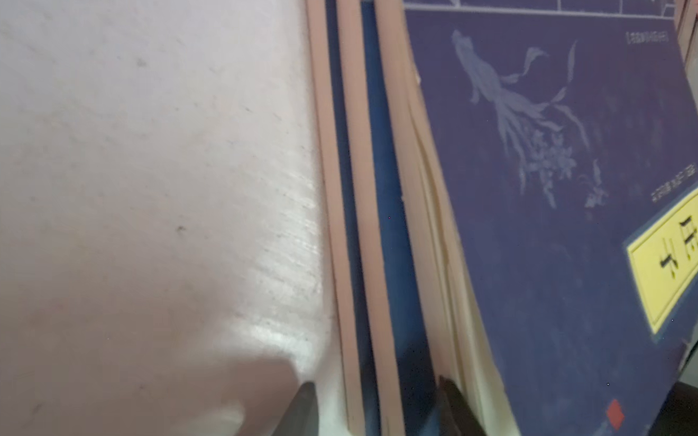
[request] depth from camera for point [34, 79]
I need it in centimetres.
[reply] about 6.8 cm
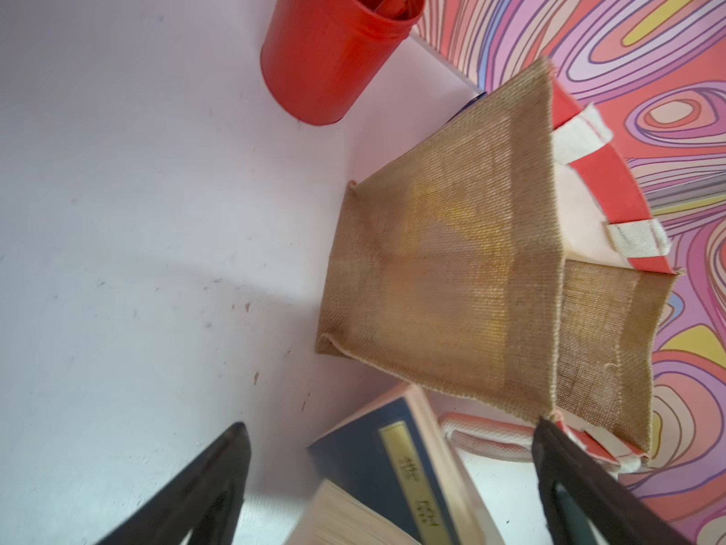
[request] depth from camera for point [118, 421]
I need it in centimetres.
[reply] about 25.3 cm
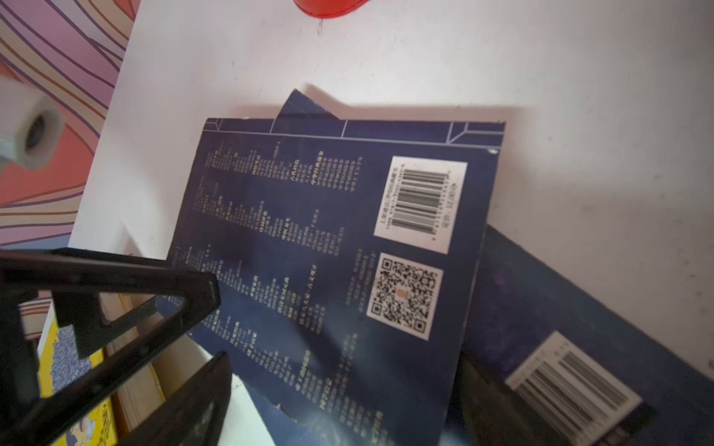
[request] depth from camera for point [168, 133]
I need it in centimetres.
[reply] about 24.9 cm
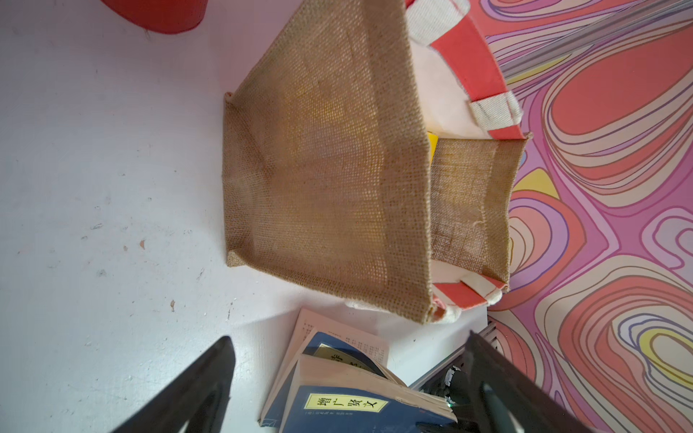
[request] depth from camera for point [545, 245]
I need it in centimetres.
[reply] about 68.0 cm
